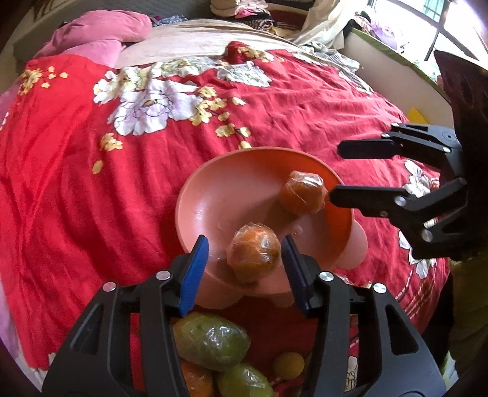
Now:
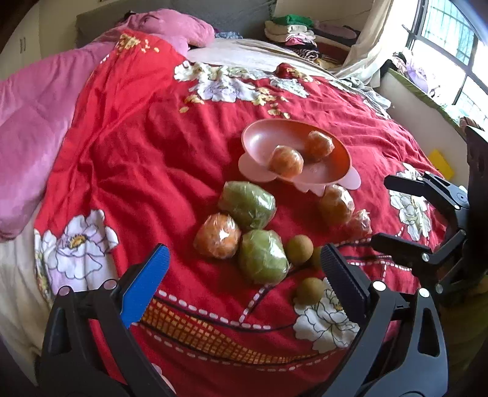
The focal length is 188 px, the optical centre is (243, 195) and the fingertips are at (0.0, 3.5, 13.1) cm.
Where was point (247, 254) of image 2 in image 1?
out of view
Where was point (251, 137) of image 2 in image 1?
[193, 207]
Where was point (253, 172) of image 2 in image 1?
[208, 298]
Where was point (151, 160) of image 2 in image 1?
[80, 273]
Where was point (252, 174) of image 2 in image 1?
[207, 301]
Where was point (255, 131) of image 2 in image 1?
[199, 191]
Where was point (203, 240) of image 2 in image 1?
out of view
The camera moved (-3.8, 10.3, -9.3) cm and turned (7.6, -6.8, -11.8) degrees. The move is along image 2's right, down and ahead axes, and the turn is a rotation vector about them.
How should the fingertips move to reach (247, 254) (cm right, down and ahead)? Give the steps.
Same point in image 1: out of view, so can't triangulate
Depth by eye ≈ 14.7 cm
Right of the camera ≈ 0.3 cm
Down from the camera ≈ 4.8 cm
Offset = (right, down, depth) - fingertips = (0.3, 4.8, 14.7) - (0.0, 3.5, 13.1) = (0.3, 1.3, 1.6) cm
Between the fingers? maybe
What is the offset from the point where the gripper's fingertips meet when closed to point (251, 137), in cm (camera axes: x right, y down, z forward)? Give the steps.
Same point in image 1: (193, 207)
Lens distortion: small
Corrected for the turn = (193, 207) rotated by (-7.6, 6.8, 11.8) degrees = (212, 223)
Disparity in y = 223 - 137 = 86 px
Pixels from centre = 223 - 195 = 28 px
Depth = (focal length × move down - pixels from centre × move ahead) / disparity = (188 × 10.3 - 28 × (-9.3)) / 86 = (1936.4 - (-260.4)) / 86 = 2196.8 / 86 = 25.5 cm
Right of the camera ≈ 1.1 cm
Down from the camera ≈ -8.1 cm
Offset = (right, down, depth) - fingertips = (1.1, -8.1, 25.5) - (0.0, 3.5, 13.1) = (1.1, -11.6, 12.4) cm
Between the fingers? no
